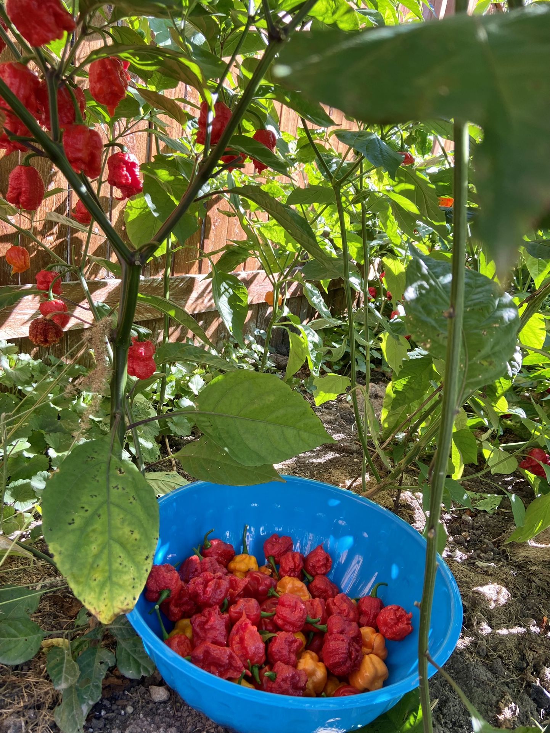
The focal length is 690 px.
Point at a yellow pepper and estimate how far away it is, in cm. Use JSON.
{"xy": [243, 560], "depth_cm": 75.8}
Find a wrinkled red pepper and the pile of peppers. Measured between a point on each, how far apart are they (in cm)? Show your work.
Wrinkled red pepper: at (247, 642), depth ~ 63.7 cm
Pile of peppers: at (275, 621), depth ~ 68.1 cm
Gap across the image ~ 2.6 cm
Depth gap = 68.1 - 63.7 = 4.4 cm
Straight-line distance = sqrt(gap across the image**2 + depth gap**2) = sqrt(2.6**2 + 4.4**2) = 5.1 cm
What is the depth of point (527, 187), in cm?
22.7
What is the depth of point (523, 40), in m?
0.24
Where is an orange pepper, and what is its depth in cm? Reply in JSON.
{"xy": [312, 673], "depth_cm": 64.8}
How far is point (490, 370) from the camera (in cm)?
39.7
